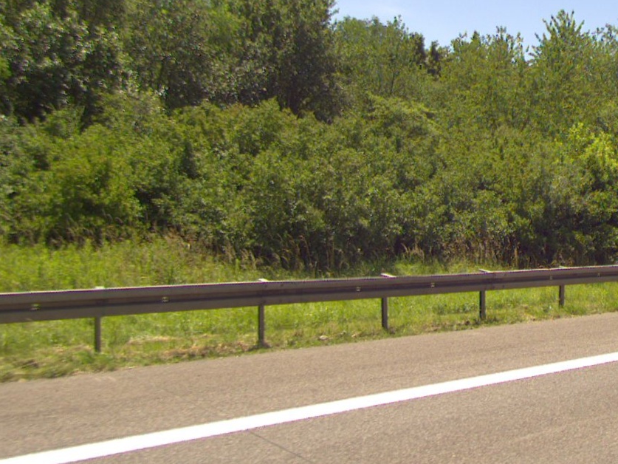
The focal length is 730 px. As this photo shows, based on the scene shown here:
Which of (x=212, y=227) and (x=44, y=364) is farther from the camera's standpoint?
(x=212, y=227)

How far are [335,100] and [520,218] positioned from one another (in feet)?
46.1

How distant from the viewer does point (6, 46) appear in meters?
22.8

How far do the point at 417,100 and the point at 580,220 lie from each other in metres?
13.1

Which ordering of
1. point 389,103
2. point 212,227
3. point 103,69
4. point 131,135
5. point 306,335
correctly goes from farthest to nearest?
point 389,103 → point 103,69 → point 131,135 → point 212,227 → point 306,335

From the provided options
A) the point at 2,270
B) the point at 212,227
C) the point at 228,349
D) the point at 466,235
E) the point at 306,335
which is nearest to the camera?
the point at 228,349

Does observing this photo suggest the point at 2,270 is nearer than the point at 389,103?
Yes

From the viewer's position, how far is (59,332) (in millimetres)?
10465

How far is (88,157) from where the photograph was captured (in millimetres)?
16053

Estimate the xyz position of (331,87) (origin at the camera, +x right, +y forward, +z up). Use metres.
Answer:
(0.99, 29.92, 5.59)

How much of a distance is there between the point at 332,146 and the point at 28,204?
699 centimetres

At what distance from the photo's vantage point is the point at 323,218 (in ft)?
54.1

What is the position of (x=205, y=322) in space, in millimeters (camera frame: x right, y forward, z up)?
(-1464, 11373, -1288)

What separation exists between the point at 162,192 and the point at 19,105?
8592mm

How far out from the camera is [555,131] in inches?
1068

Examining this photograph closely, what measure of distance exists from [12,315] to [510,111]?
80.9ft

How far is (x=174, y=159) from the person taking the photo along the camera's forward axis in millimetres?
19115

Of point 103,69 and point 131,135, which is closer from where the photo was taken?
point 131,135

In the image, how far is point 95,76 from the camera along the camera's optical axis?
26.9 m

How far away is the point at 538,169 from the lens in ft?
64.9

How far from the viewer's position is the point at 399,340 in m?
9.40

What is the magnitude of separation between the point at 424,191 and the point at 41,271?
9.06 meters

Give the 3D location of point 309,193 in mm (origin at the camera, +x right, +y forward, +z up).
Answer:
(61, 16821, 847)
